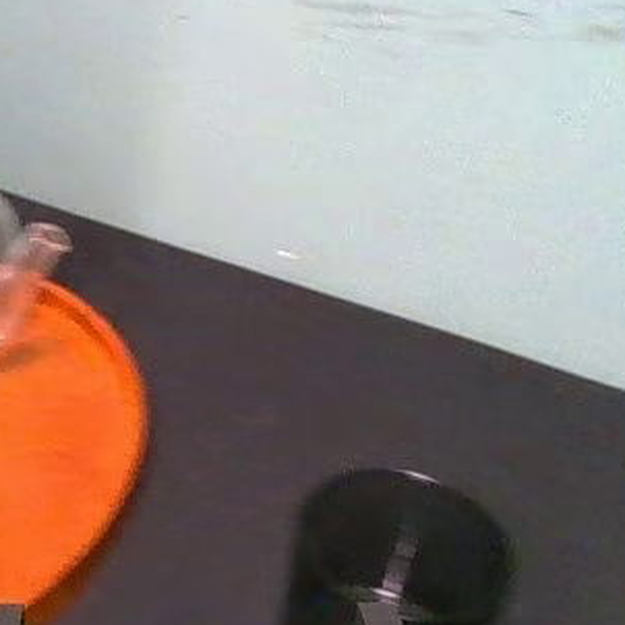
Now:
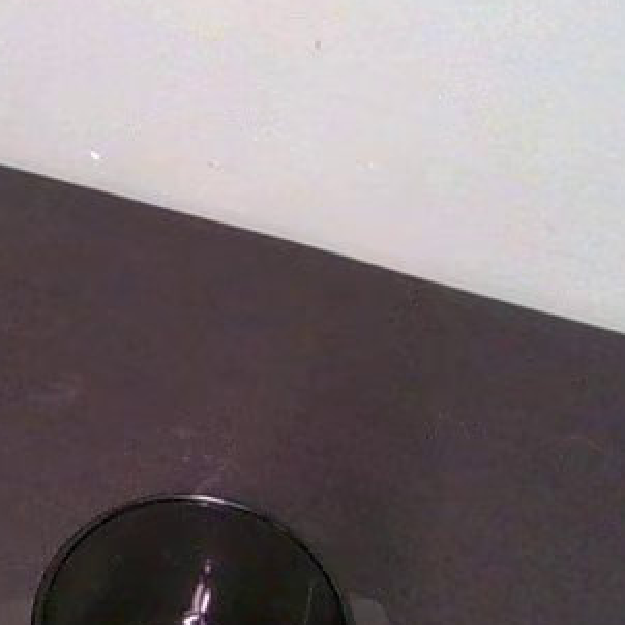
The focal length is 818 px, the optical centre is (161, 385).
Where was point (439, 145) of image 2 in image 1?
[576, 258]
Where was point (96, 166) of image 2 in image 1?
[288, 262]
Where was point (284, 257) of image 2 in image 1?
[440, 342]
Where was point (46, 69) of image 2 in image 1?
[259, 186]
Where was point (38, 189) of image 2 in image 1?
[239, 277]
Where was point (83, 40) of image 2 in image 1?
[292, 165]
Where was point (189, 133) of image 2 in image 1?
[369, 240]
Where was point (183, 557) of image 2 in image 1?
[371, 507]
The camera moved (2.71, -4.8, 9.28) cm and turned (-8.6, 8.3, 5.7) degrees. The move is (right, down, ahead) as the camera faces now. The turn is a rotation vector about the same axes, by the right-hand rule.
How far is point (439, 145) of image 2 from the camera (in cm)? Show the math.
Match in image 1: (576, 258)
Lens distortion: small
Corrected for the turn = (576, 258) rotated by (8.6, -8.3, -5.7) degrees = (429, 105)
Shift in y = 105 - 145 = -40 px
Pixels from centre = 105 - 385 = -280 px
Depth = (focal length * move down - pixels from centre * move ahead) / shift = (818 * (-4.8) - (-280) * 9.28) / (-40) = (-3926.4 - (-2598.4)) / (-40) = -1328 / (-40) = 33.2 cm
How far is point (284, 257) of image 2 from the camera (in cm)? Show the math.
Match in image 1: (440, 342)
Lens distortion: small
Corrected for the turn = (440, 342) rotated by (8.6, -8.3, -5.7) degrees = (306, 199)
Shift in y = 199 - 257 = -58 px
Pixels from centre = 199 - 385 = -186 px
Depth = (focal length * move down - pixels from centre * move ahead) / shift = (818 * (-4.8) - (-186) * 9.28) / (-58) = (-3926.4 - (-1726.08)) / (-58) = -2200.32 / (-58) = 37.9 cm
